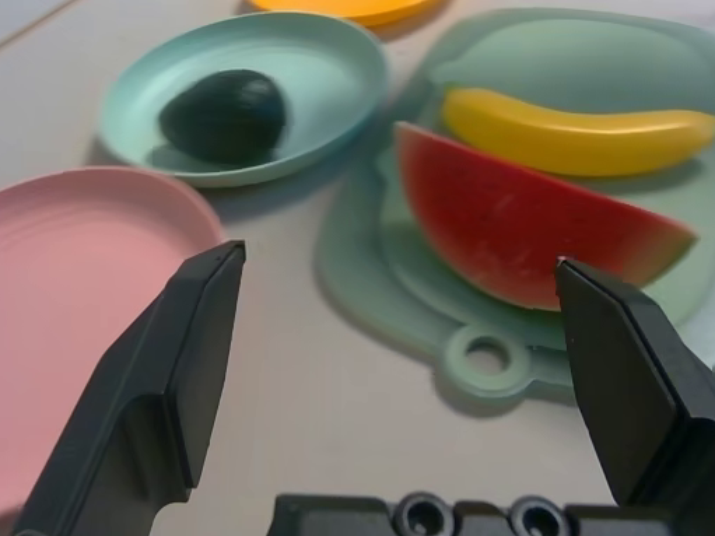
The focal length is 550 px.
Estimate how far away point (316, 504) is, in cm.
6.1
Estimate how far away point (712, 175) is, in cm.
28.3
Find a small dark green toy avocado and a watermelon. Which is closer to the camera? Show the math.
Small dark green toy avocado: pixel (228, 119), depth ~ 30.6 cm
Watermelon: pixel (498, 220), depth ~ 22.3 cm
Depths: 22.3 < 30.6
Closer to the camera: watermelon
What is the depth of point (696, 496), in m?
0.079
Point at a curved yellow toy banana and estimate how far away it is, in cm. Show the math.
Position in the image: (564, 143)
Opposite edges: (446, 123), (698, 150)
Span in the image = sqrt((698 - 446)**2 + (150 - 123)**2) = 253 px
Actual span ~ 13.3 cm
Distance = focal length * actual span / span in the image = 550 * 13.3 / 253 = 28.9 cm
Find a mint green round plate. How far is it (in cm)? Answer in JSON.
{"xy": [328, 63], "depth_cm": 40.7}
